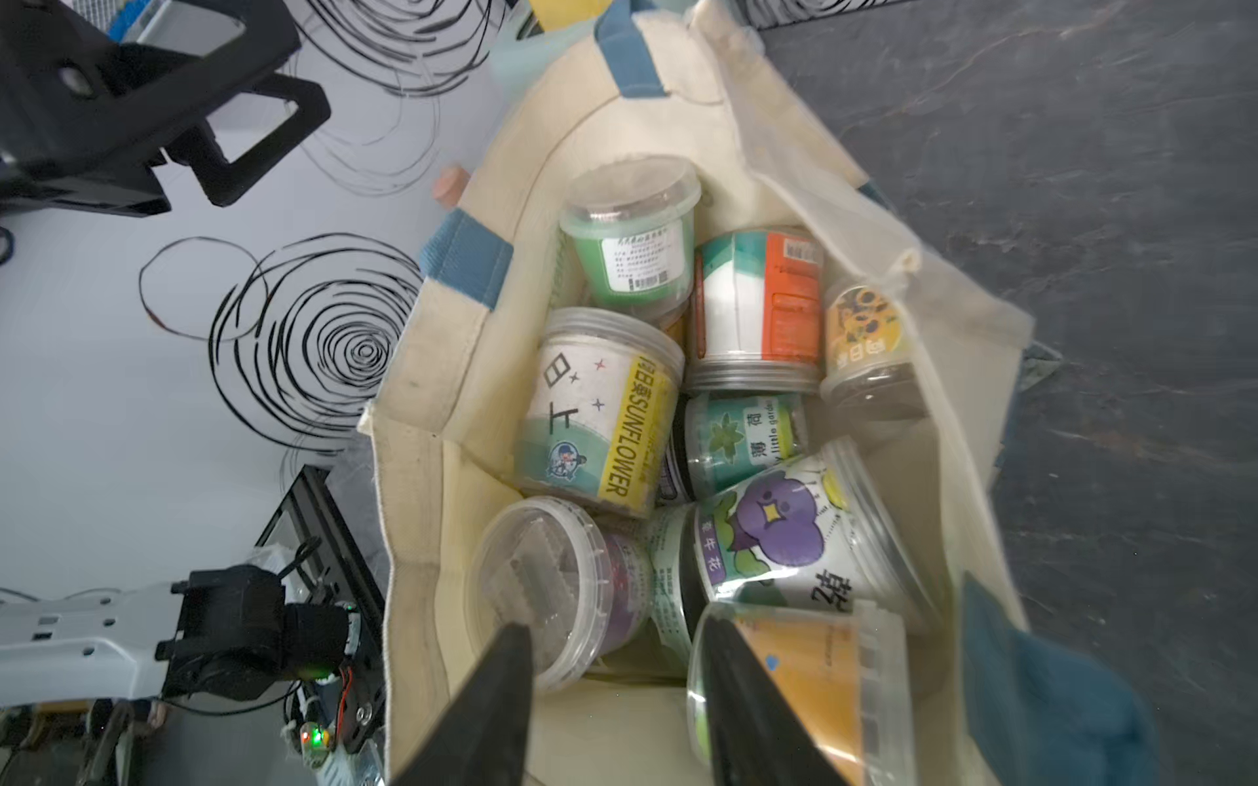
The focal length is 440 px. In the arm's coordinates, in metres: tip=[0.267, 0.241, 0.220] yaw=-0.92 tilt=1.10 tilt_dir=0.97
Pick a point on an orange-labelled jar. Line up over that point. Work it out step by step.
Orange-labelled jar: at (811, 674)
Going straight down, the gripper lands at: (809, 665)
Error right in the image: about 0.024 m
Error up in the image: about -0.005 m
Image right, in the arm's axes = (cos(yaw), sin(yaw)) = (cos(-0.92), sin(-0.92)) = (0.606, -0.796)
Image up, in the arm's axes = (-sin(yaw), cos(yaw)) = (0.796, 0.606)
Move = error right * image right + error up * image up = 0.024 * (0.606, -0.796) + (-0.005) * (0.796, 0.606) = (0.011, -0.022) m
Goal = tip + move = (0.267, 0.241) + (0.011, -0.022) = (0.278, 0.219) m
Distance to move = sqrt(0.011^2 + (-0.022)^2) = 0.025 m
Already lined up (within 0.02 m)? 0.025 >= 0.02, so no
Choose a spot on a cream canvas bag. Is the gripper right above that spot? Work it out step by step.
Cream canvas bag: at (436, 475)
Going straight down, the gripper lands at: (809, 665)
Error right in the image: about -0.100 m
Error up in the image: about 0.060 m
Image right, in the arm's axes = (cos(yaw), sin(yaw)) = (cos(-0.92), sin(-0.92)) = (0.606, -0.796)
Image up, in the arm's axes = (-sin(yaw), cos(yaw)) = (0.796, 0.606)
Move = error right * image right + error up * image up = -0.100 * (0.606, -0.796) + 0.060 * (0.796, 0.606) = (-0.013, 0.116) m
Goal = tip + move = (0.267, 0.241) + (-0.013, 0.116) = (0.254, 0.357) m
Distance to move = sqrt((-0.013)^2 + 0.116^2) = 0.117 m
Lined up (within 0.02 m)? 0.117 >= 0.02, so no
